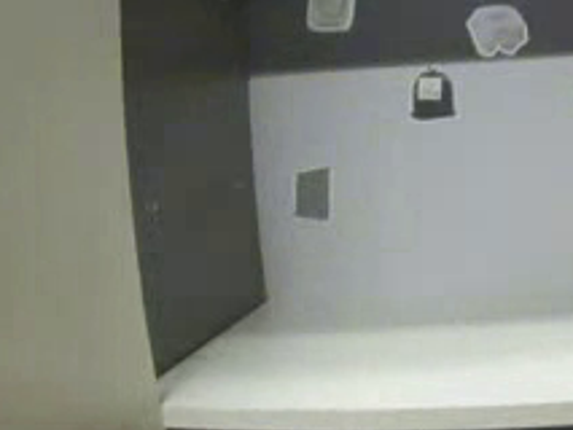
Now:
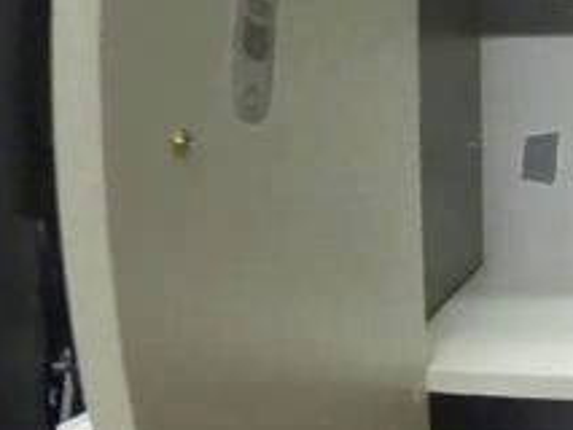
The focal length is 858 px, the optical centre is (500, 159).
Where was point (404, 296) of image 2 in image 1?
[121, 335]
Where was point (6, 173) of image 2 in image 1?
out of view
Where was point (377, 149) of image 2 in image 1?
[69, 191]
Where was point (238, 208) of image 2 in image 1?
out of view
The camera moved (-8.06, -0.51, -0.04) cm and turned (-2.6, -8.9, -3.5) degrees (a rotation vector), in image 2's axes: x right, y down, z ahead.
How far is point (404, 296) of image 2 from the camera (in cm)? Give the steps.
In image 1: (121, 335)
Lens distortion: too large to triangulate
Depth ≈ 40.1 cm
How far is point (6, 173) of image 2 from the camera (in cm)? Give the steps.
In image 1: out of view, so can't triangulate
Depth ≈ 69.3 cm
